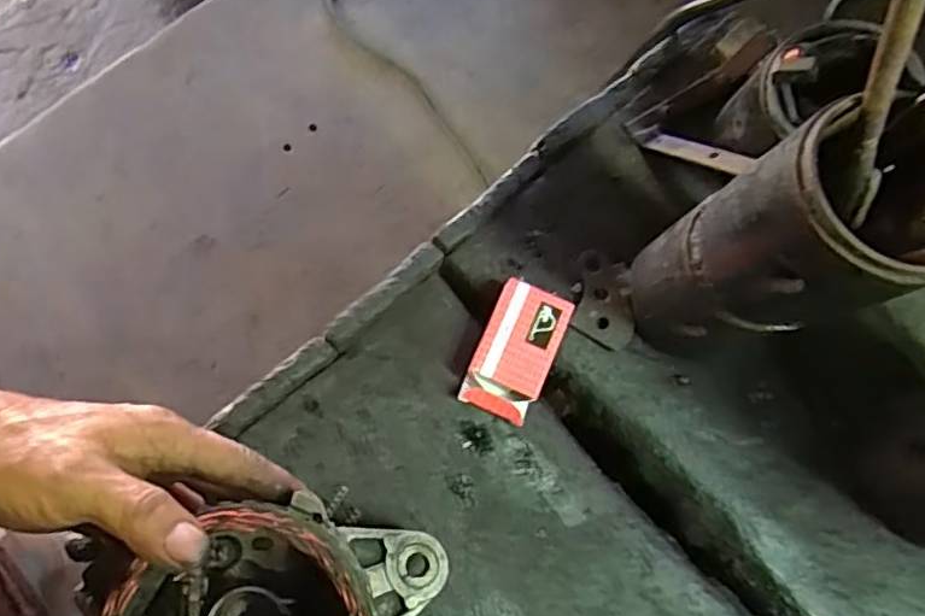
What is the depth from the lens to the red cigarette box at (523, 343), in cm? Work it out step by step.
Edge pixels: (542, 289), (487, 413)
Actual size parallel to the image plane ~ 8.1 cm
Size in pixels = sqrt((542 - 487)**2 + (413 - 289)**2) = 136 px
Focal length ~ 700 px
Distance from the camera = focal length * actual size / size in pixels = 700 * 8.1 / 136 = 41.7 cm
